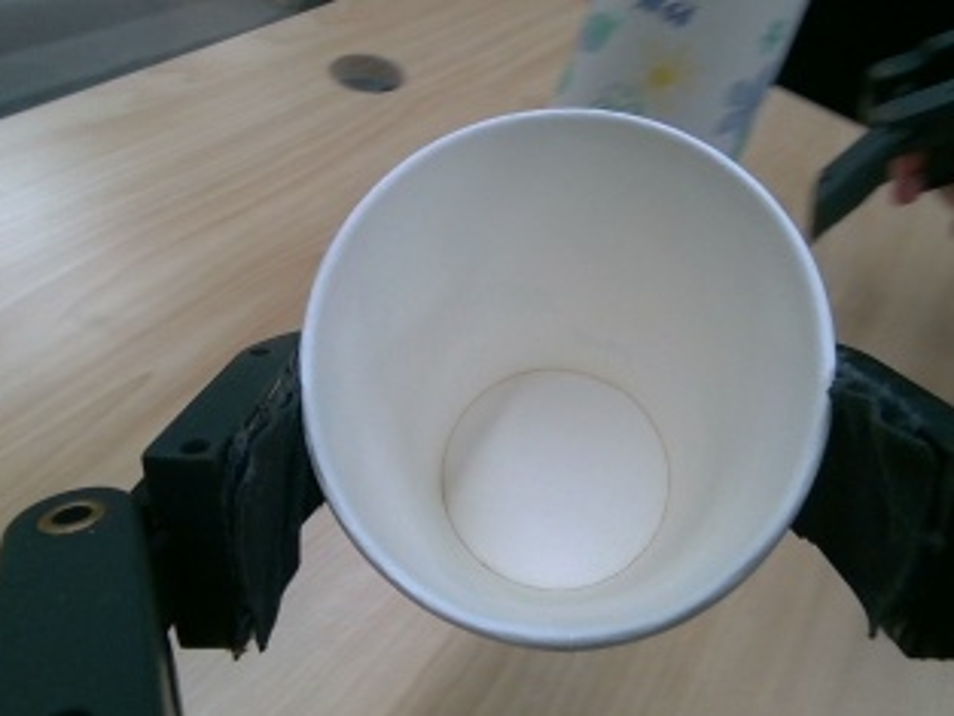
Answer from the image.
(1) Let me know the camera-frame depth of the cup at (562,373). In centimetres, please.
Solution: 14.6 centimetres
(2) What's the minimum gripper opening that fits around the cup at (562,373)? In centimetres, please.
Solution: 6.9 centimetres
